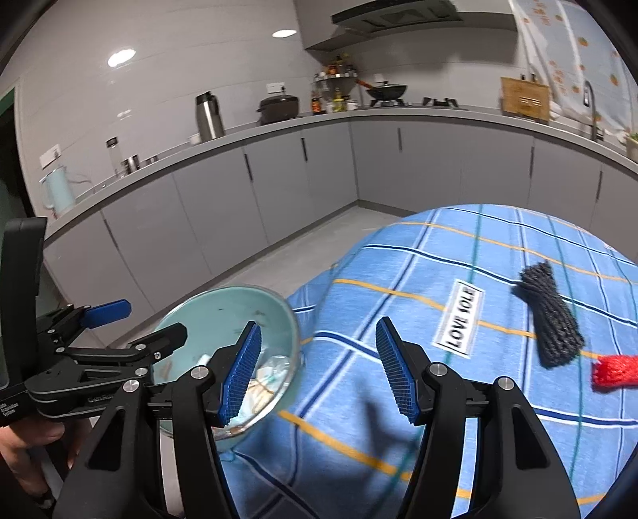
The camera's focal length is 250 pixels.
1. Report the depth value at pixel 406,171. Give it in meters. Just the number.
1.45
2. Can you tell me which is farther away, pixel 334,128 or pixel 291,120?
pixel 334,128
3. whats closer to the camera pixel 499,243 or pixel 266,105
pixel 499,243
4. Tell me how far into the scene pixel 367,447 sits, measured from the camera. Give it in meters. Just the number.
0.12
